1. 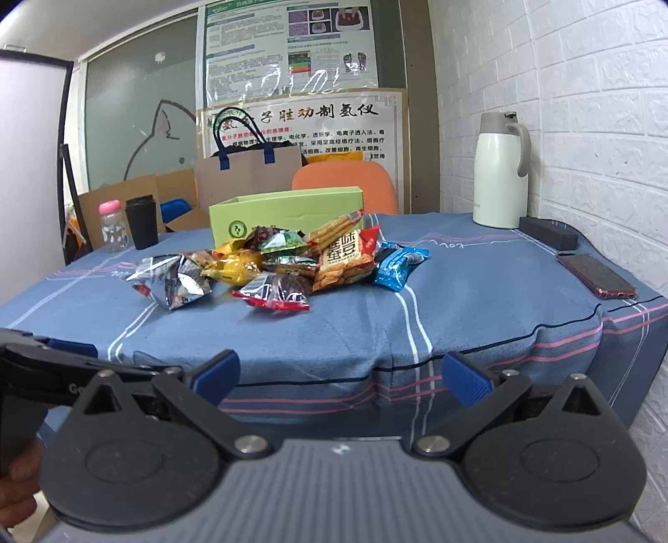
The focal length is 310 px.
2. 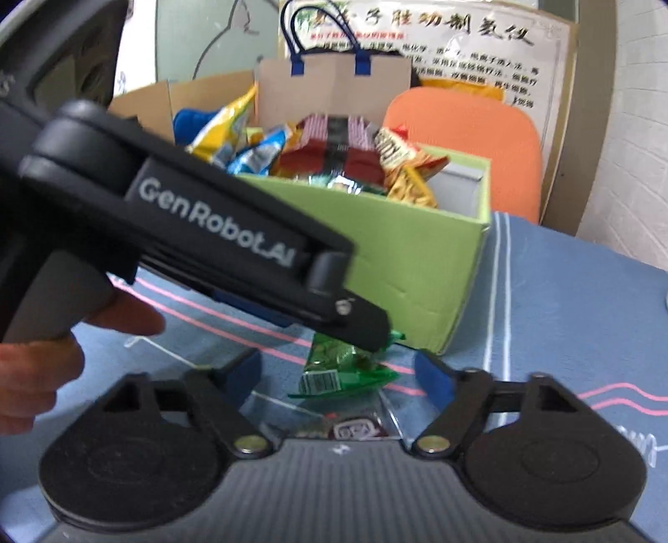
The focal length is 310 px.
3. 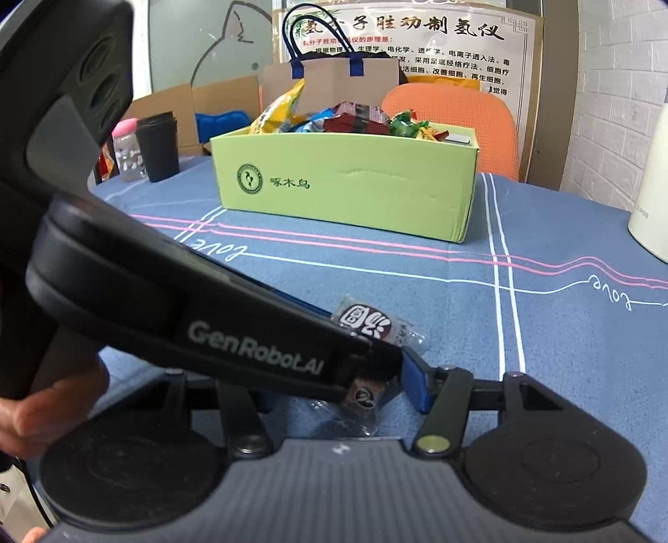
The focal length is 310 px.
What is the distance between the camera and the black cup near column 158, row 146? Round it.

around 45 centimetres

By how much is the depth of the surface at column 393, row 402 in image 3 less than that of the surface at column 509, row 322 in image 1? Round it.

12 centimetres

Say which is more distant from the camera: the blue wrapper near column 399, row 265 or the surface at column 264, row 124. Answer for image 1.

the surface at column 264, row 124

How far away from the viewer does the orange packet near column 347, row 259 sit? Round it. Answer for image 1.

around 37 centimetres

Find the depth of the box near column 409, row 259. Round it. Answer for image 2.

around 15 centimetres

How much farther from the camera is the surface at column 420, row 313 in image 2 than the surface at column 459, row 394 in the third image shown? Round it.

9 centimetres

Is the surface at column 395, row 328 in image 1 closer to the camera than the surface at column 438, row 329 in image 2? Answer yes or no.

no

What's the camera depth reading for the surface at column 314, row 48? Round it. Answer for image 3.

around 92 centimetres

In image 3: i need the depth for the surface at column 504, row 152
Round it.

around 64 centimetres

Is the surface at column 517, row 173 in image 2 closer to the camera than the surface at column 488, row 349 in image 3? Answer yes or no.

no

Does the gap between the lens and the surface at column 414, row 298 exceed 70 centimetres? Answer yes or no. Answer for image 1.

no

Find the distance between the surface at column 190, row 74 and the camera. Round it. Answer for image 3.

around 114 centimetres

